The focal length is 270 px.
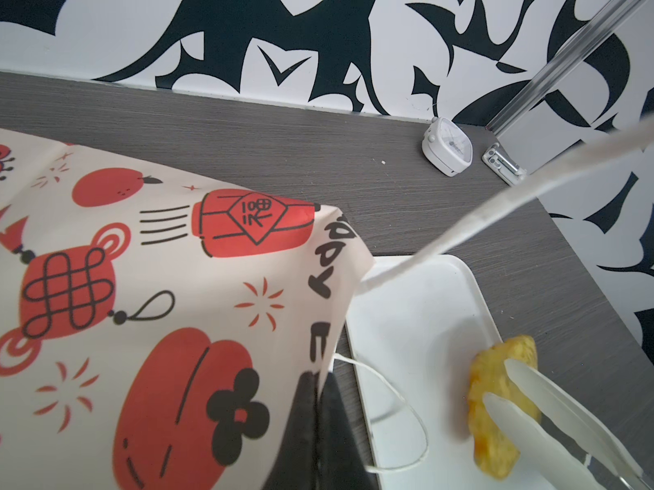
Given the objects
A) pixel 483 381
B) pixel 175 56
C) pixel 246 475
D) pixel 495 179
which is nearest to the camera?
pixel 246 475

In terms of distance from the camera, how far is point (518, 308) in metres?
0.437

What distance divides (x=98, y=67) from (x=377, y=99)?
45.1 centimetres

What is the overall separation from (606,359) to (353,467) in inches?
23.85

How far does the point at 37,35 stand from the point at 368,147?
452 mm

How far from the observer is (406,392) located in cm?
30.5

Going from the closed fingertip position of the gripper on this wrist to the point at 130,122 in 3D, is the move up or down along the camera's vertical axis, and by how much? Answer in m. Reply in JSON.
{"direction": "up", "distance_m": 0.189}

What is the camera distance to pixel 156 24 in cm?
32.1

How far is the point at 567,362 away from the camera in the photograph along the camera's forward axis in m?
0.425

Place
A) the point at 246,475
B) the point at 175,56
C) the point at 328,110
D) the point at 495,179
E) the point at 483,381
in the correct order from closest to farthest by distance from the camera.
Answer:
the point at 246,475
the point at 483,381
the point at 175,56
the point at 328,110
the point at 495,179

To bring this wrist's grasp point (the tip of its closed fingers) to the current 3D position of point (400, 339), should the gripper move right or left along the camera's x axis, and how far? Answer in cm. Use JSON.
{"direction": "right", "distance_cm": 9.1}

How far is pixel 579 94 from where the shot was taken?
59.0cm

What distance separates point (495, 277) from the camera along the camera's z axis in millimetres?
447

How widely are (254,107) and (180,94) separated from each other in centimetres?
10.5

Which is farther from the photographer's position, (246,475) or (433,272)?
(433,272)

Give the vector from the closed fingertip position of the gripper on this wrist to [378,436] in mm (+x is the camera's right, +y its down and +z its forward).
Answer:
(55, 126, 179)

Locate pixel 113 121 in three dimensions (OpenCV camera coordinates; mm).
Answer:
(-257, -139, 310)

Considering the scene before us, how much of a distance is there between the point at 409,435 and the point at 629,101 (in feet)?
2.291

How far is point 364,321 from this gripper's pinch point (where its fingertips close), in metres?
0.233

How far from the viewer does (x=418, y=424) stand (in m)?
0.295

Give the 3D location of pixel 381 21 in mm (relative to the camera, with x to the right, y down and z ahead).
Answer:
(84, -324, 413)

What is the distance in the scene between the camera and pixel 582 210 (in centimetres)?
61.2

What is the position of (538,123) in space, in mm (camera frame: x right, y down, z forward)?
(500, -270, 660)

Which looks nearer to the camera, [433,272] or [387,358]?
[387,358]

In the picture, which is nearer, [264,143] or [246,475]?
[246,475]

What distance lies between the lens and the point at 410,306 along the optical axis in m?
0.357

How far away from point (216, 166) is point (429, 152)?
37.2 cm
